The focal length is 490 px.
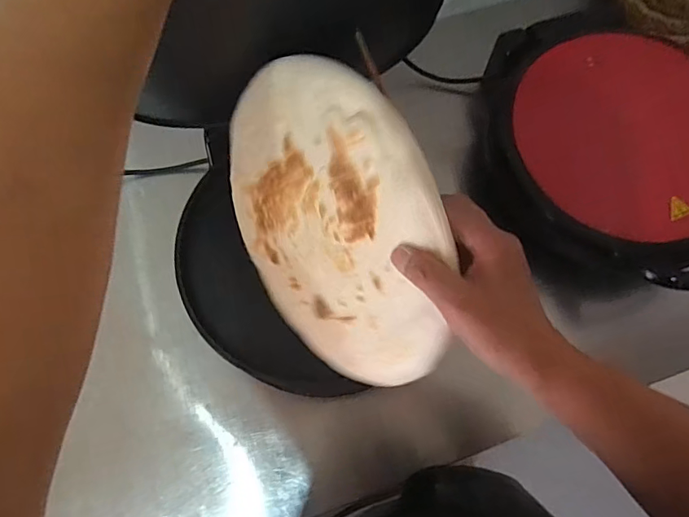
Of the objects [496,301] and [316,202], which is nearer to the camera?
[496,301]

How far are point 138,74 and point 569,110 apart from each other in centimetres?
63.1

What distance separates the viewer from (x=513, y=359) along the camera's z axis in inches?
11.96

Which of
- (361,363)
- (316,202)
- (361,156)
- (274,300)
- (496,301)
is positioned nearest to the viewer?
(496,301)

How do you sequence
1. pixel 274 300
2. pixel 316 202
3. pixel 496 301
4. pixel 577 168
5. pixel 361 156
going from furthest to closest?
1. pixel 577 168
2. pixel 274 300
3. pixel 316 202
4. pixel 361 156
5. pixel 496 301

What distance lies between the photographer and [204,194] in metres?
0.58

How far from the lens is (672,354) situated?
69.1cm

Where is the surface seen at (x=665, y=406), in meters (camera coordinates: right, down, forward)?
(0.202, 0.093, 0.309)

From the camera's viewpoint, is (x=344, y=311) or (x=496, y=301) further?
(x=344, y=311)

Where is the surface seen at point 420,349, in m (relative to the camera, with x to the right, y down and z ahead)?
(0.059, 0.072, 0.384)

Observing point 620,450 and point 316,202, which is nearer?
point 620,450

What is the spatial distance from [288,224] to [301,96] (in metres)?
0.13

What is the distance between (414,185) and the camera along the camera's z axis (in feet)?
1.05

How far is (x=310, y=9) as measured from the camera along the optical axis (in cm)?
38.2

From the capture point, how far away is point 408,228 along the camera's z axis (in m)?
0.34

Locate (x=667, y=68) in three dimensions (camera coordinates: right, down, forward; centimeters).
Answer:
(37.3, -22.0, 56.4)

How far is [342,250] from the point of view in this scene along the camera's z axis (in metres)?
0.42

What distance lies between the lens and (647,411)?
0.31 meters

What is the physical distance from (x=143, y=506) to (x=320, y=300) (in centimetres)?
30.9

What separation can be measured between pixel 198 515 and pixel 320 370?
0.706ft

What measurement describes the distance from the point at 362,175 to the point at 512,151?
0.30 m

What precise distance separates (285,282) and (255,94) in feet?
0.63

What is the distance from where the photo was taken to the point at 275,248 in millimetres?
509
